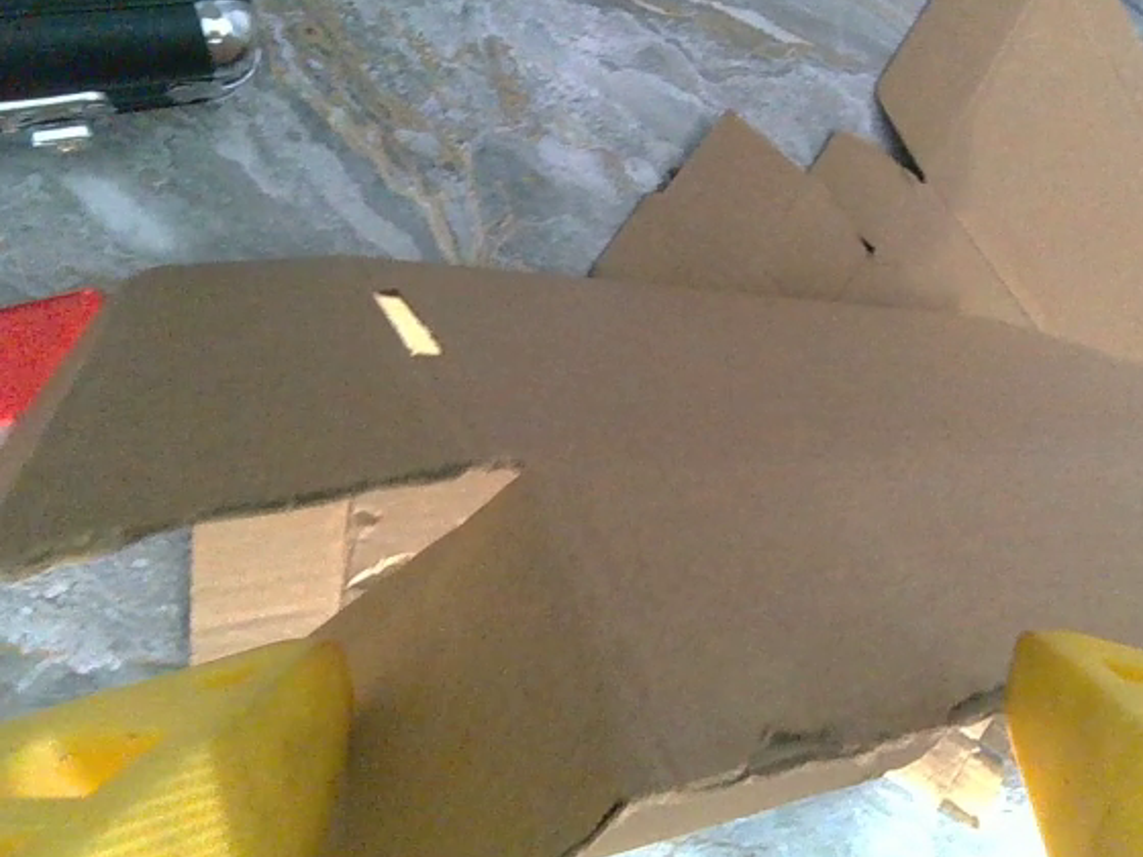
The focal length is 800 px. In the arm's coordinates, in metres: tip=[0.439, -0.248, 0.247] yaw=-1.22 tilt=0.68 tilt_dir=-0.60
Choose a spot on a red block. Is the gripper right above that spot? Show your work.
Red block: pixel (37, 331)
Where the gripper would land: (674, 680)
Error right in the image: about -0.077 m
Error up in the image: about 0.040 m
Image right, in the arm's axes = (cos(yaw), sin(yaw)) = (cos(-1.22), sin(-1.22)) = (0.344, -0.939)
Image up, in the arm's axes = (-sin(yaw), cos(yaw)) = (0.939, 0.344)
Move = error right * image right + error up * image up = -0.077 * (0.344, -0.939) + 0.040 * (0.939, 0.344) = (0.011, 0.086) m
Target = tip + move = (0.439, -0.248) + (0.011, 0.086) = (0.450, -0.162) m
Distance to move = sqrt(0.011^2 + 0.086^2) = 0.087 m
Lined up (within 0.02 m)? 0.087 >= 0.02, so no
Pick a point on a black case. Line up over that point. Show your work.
Black case: pixel (125, 1)
Where the gripper would land: (674, 680)
Error right in the image: about -0.052 m
Error up in the image: about 0.119 m
Image right, in the arm's axes = (cos(yaw), sin(yaw)) = (cos(-1.22), sin(-1.22)) = (0.344, -0.939)
Image up, in the arm's axes = (-sin(yaw), cos(yaw)) = (0.939, 0.344)
Move = error right * image right + error up * image up = -0.052 * (0.344, -0.939) + 0.119 * (0.939, 0.344) = (0.094, 0.090) m
Target = tip + move = (0.439, -0.248) + (0.094, 0.090) = (0.533, -0.158) m
Distance to move = sqrt(0.094^2 + 0.090^2) = 0.130 m
Lined up before moving (within 0.02 m)? 0.130 >= 0.02, so no
